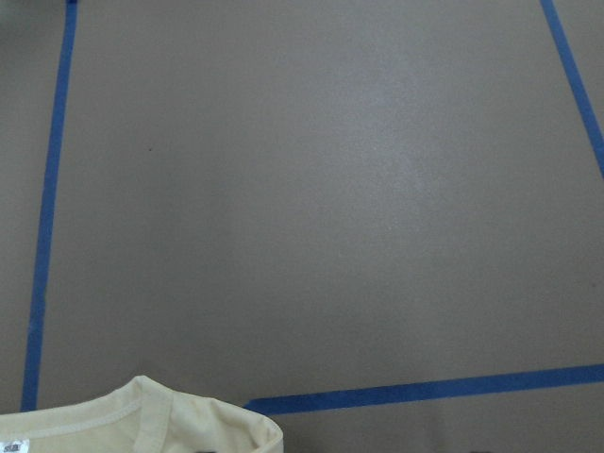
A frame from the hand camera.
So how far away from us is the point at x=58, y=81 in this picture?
around 0.35 m

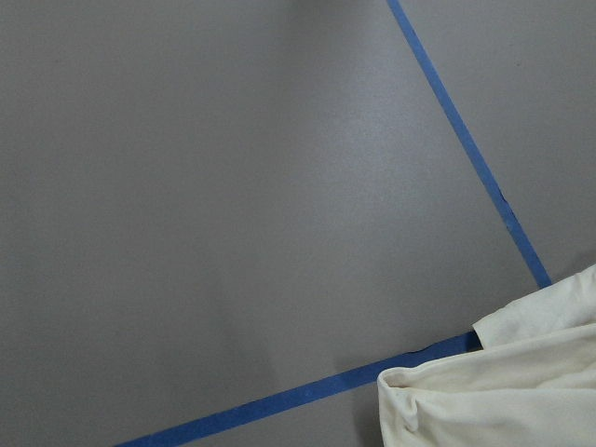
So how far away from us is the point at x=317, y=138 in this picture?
around 0.31 m

